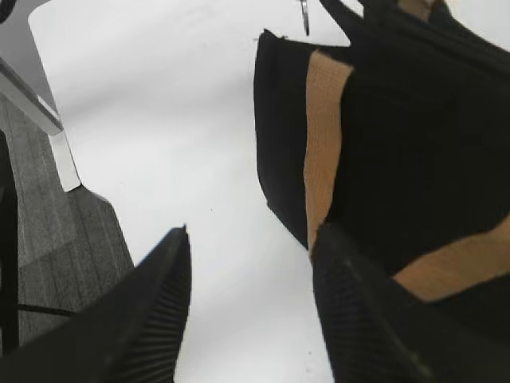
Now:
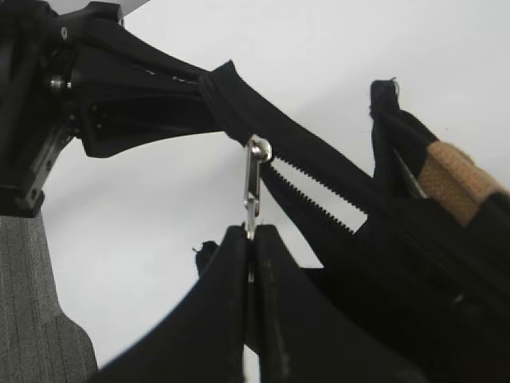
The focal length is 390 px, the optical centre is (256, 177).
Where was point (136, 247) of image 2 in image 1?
[156, 137]
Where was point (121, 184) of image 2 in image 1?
[141, 92]
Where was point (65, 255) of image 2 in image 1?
[90, 144]
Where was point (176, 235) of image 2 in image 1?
[191, 128]
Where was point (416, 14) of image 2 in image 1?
out of view
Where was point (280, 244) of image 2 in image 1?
on the gripper
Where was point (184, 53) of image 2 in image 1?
out of view
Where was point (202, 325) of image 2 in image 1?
on the gripper
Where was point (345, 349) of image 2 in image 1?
on the gripper
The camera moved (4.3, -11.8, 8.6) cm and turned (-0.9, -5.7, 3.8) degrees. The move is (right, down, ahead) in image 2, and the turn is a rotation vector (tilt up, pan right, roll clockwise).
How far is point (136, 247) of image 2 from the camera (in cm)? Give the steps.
Same point in image 1: (156, 137)
Lens distortion: small
Without the rotation = (156, 137) rotated by (0.9, 5.7, -3.8) degrees = (194, 137)
Disparity in y = 137 - 247 = -110 px
Pixels from centre = 137 - 177 = -40 px
Depth = (focal length × move down - pixels from centre × move ahead) / disparity = (390 × (-11.8) - (-40) × 8.6) / (-110) = (-4602 - (-344)) / (-110) = -4258 / (-110) = 38.7 cm
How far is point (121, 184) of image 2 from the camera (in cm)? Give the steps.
Same point in image 1: (141, 92)
Lens distortion: small
Without the rotation = (141, 92) rotated by (0.9, 5.7, -3.8) degrees = (176, 94)
Disparity in y = 94 - 184 = -90 px
Pixels from centre = 94 - 177 = -83 px
Depth = (focal length × move down - pixels from centre × move ahead) / disparity = (390 × (-11.8) - (-83) × 8.6) / (-90) = (-4602 - (-713.8)) / (-90) = -3888.2 / (-90) = 43.2 cm
